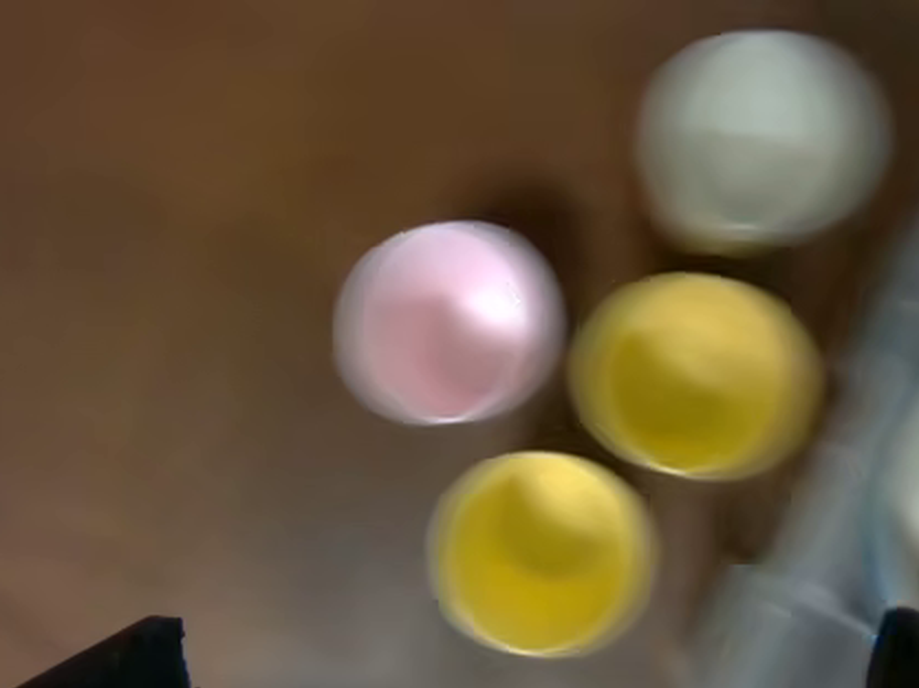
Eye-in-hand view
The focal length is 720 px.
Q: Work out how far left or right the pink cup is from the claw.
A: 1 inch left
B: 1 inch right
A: A
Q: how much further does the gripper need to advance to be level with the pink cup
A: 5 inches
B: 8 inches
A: B
